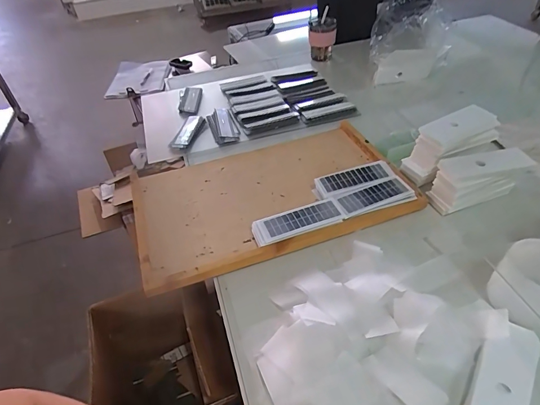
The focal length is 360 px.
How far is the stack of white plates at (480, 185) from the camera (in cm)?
64.9
